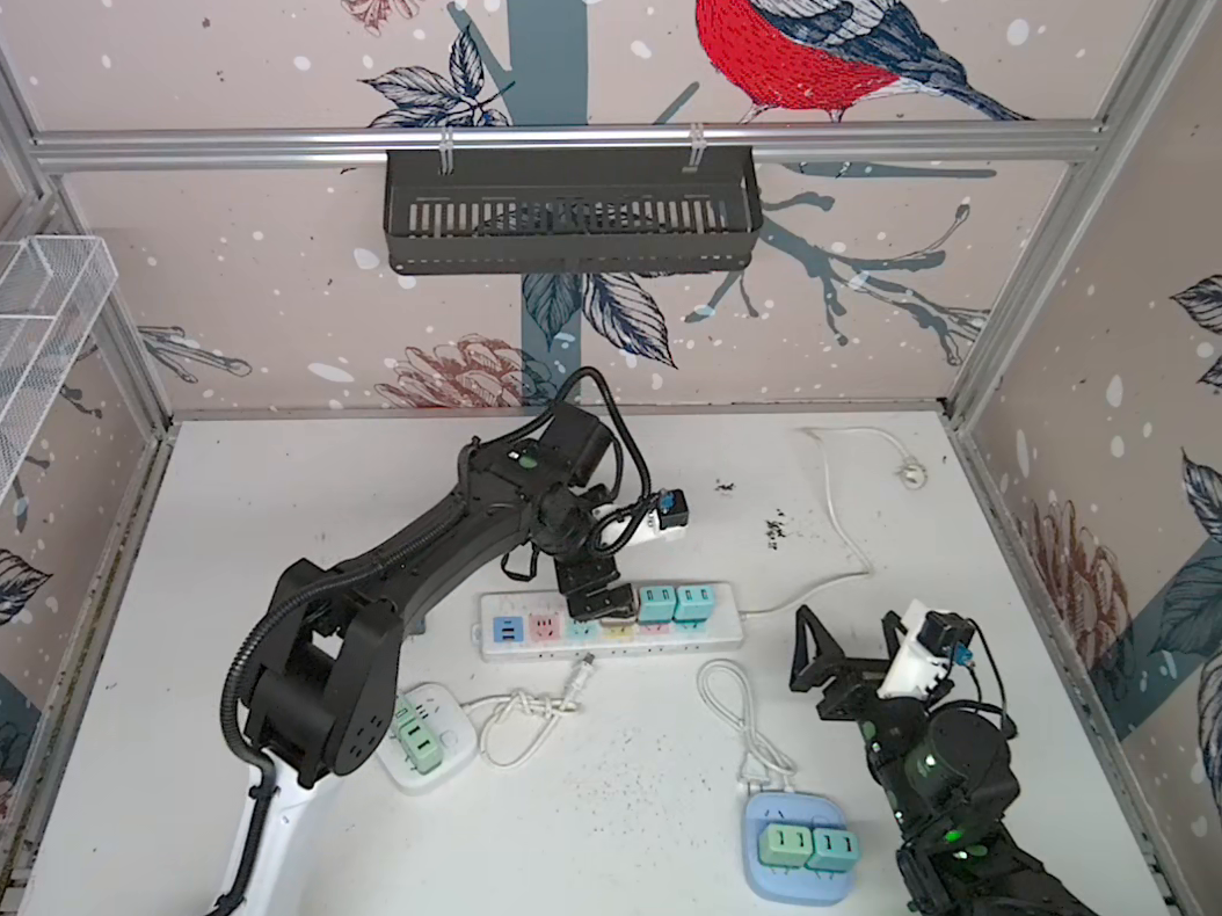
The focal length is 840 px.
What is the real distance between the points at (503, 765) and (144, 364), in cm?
76.6
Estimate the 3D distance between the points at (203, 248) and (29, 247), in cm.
21.5
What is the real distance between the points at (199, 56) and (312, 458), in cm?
52.0
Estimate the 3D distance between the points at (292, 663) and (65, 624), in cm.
65.0
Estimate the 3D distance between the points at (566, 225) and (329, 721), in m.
0.721
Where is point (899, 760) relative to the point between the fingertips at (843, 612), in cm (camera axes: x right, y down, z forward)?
0.0, 10.4, -12.0
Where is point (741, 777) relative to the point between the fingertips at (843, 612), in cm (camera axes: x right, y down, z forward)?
-8.4, 18.2, 6.0
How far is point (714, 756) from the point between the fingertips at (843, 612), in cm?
21.5
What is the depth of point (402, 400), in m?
1.262
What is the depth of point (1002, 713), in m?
0.654
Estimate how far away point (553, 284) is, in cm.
112.6
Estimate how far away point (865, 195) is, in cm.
101.9
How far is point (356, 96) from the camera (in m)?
0.925
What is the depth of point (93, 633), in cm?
106.4
